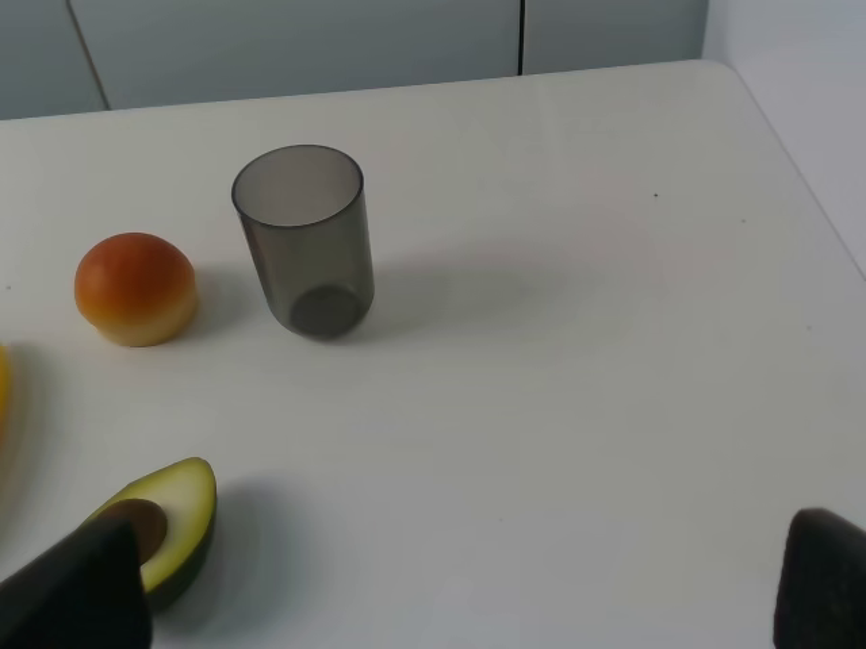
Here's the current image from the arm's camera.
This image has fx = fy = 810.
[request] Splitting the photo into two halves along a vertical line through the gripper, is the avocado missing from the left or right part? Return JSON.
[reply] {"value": "right"}
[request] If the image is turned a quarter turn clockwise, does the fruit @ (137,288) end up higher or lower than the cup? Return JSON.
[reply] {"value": "higher"}
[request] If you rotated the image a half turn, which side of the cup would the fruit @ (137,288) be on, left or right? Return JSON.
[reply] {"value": "right"}
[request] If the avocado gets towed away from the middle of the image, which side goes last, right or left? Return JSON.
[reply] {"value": "right"}
